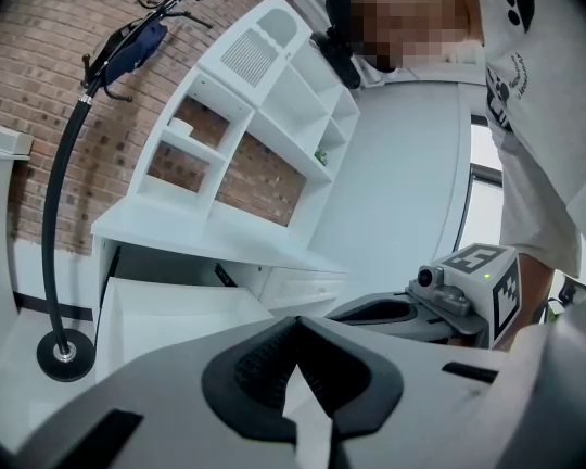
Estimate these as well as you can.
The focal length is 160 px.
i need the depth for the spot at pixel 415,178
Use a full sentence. Measured from the camera, the spot at pixel 415,178 is 42.1 inches away.
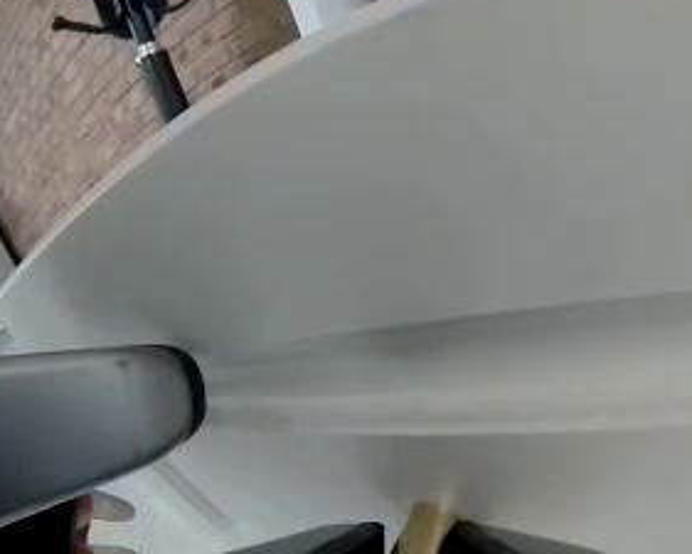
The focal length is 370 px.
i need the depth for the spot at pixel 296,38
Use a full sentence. Measured from the camera, the spot at pixel 296,38 is 29.9 inches away.
